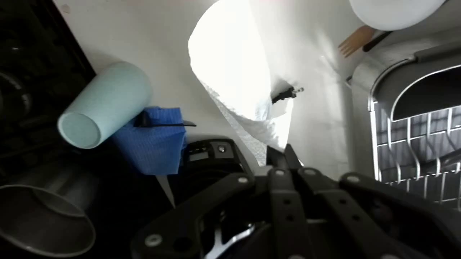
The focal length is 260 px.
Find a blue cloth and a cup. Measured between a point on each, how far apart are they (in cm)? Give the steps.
Blue cloth: at (151, 146), depth ≈ 53.0 cm
Cup: at (114, 97), depth ≈ 37.8 cm
Offset across the image ≈ 7.9 cm
Depth offset = 53.0 − 37.8 = 15.2 cm
Distance = √(offset across the image² + depth offset²) = √(7.9² + 15.2²) = 17.1 cm
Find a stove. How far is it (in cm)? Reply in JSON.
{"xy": [47, 72], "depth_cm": 45.4}
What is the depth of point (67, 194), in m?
0.478
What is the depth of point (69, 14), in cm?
41.7
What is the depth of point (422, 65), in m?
0.296
